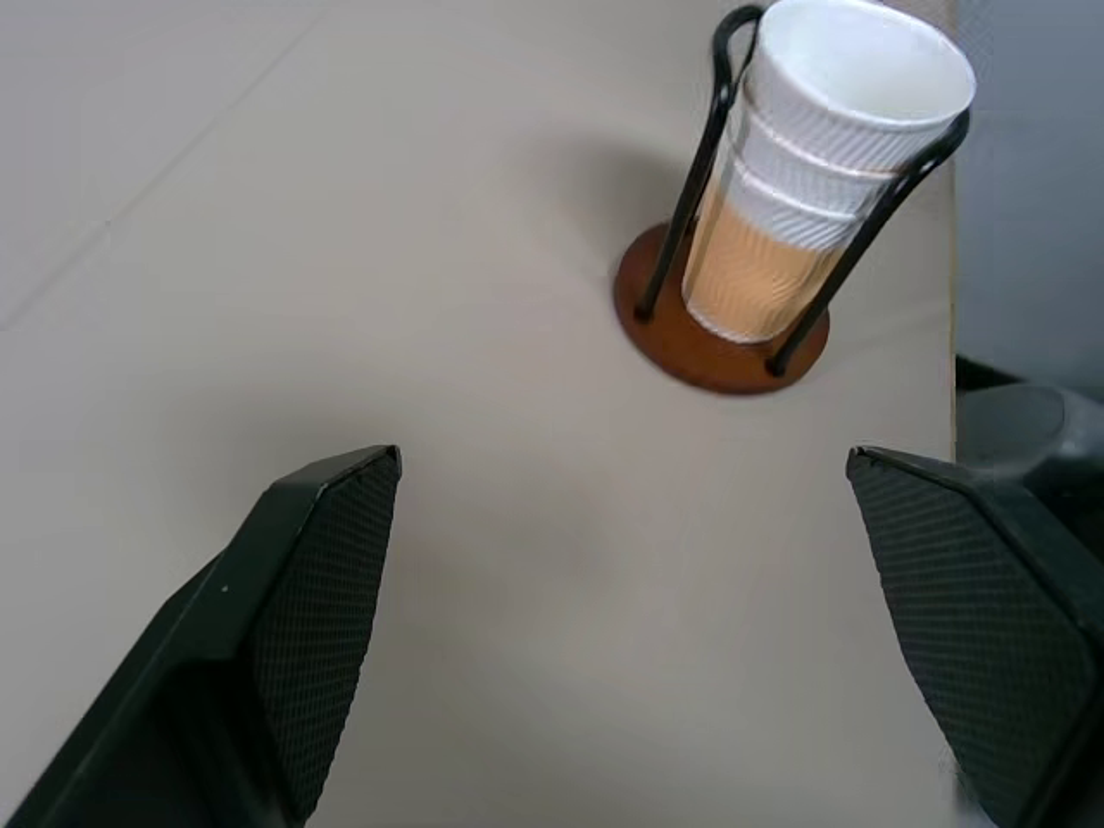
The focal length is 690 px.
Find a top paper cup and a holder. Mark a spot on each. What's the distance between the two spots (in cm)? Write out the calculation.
Top paper cup: at (856, 81), depth ≈ 22.6 cm
Holder: at (721, 366), depth ≈ 30.4 cm
Offset across the image ≈ 9.3 cm
Depth offset = 30.4 - 22.6 = 7.8 cm
Total distance = sqrt(offset across the image^2 + depth offset^2) = sqrt(9.3^2 + 7.8^2) = 12.1 cm
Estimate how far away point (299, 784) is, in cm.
6.7
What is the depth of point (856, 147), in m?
0.214
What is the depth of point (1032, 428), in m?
0.490
